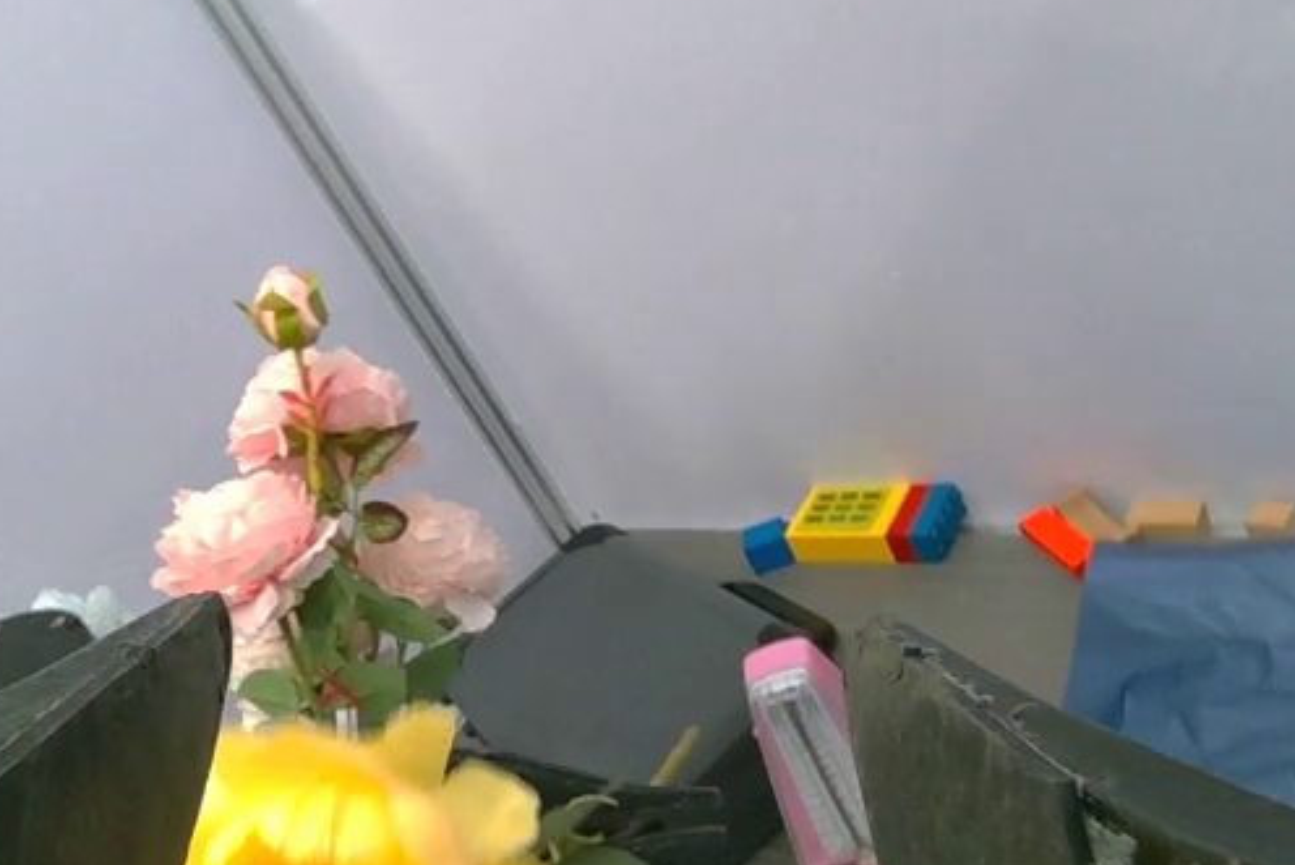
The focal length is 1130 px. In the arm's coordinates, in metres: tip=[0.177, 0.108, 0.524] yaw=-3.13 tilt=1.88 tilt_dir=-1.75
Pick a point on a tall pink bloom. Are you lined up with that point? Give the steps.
Tall pink bloom: pixel (241, 547)
Spot straight below the gripper: below the picture
Gap right in the picture ~ -0.162 m
Gap up in the picture ~ 0.234 m
Picture right, in the arm's axes = (cos(yaw), sin(yaw)) = (cos(-3.13), sin(-3.13)) = (-1.000, -0.012)
Picture up, in the arm's axes = (-sin(yaw), cos(yaw)) = (0.012, -1.000)
Move = gap right * picture right + gap up * picture up = -0.162 * (-1.000, -0.012) + 0.234 * (0.012, -1.000) = (0.165, -0.232) m
Goal = tip + move = (0.177, 0.108) + (0.165, -0.232) = (0.342, -0.124) m
Distance to move = sqrt(0.165**2 + (-0.232)**2) = 0.285 m
Lined up (within 0.02 m)? 0.285 >= 0.02, so no
